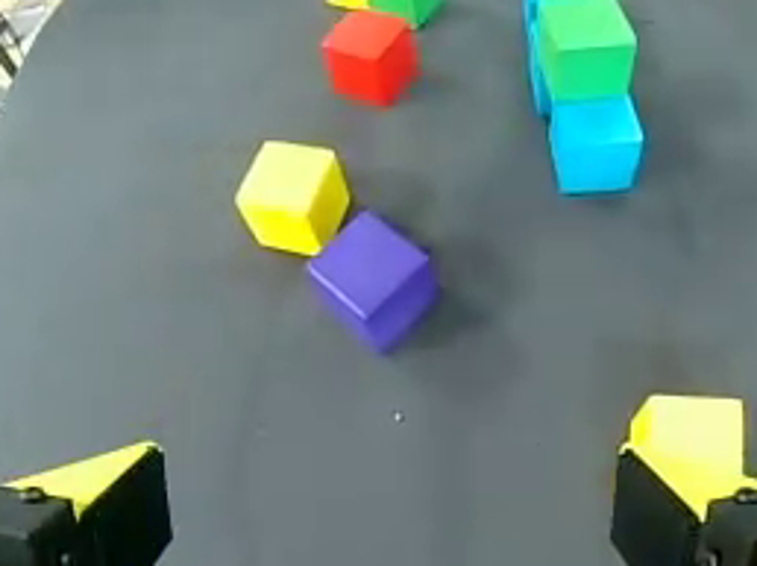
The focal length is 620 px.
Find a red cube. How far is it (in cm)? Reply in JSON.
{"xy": [371, 51], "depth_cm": 25.7}
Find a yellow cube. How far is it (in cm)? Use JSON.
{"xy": [291, 197], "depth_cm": 21.7}
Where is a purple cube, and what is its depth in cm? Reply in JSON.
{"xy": [371, 274], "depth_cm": 19.8}
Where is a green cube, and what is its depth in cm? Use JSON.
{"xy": [585, 36], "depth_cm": 20.5}
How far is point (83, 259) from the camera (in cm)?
25.5
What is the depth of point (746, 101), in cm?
25.7
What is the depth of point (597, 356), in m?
0.205
